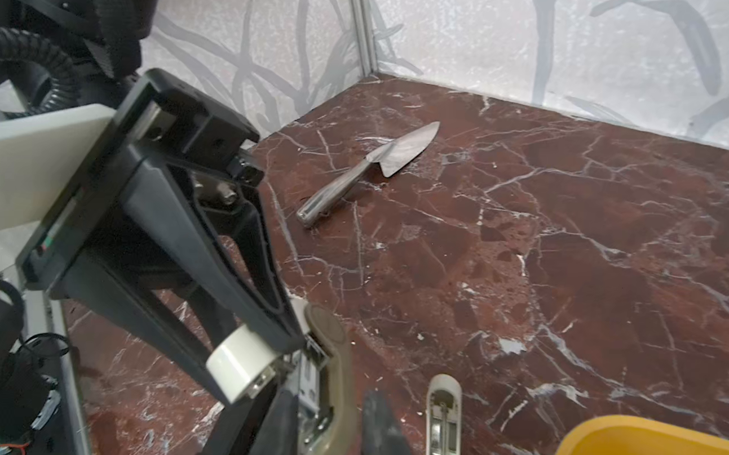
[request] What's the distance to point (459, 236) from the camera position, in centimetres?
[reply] approx. 46.3 cm
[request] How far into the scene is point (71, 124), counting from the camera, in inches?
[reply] approx. 4.6 in
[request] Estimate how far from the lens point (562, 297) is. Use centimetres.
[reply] approx. 39.0 cm
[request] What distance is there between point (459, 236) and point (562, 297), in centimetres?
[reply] approx. 11.8 cm
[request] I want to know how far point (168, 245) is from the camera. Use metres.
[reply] approx. 0.129 m
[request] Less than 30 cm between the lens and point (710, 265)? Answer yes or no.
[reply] no
